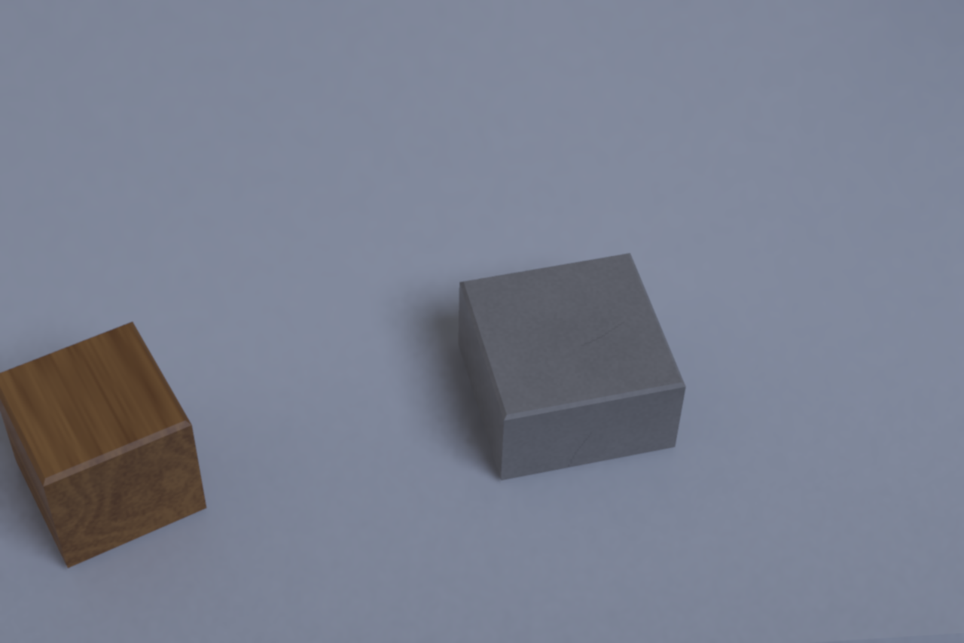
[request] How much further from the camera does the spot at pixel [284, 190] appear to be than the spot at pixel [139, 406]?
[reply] 0.071 meters.
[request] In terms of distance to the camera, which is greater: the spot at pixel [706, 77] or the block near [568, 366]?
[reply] The spot at pixel [706, 77].
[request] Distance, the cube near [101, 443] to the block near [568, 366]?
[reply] 0.083 meters.
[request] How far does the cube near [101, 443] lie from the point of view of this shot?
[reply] 0.284 meters.
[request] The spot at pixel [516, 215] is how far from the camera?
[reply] 0.357 meters.
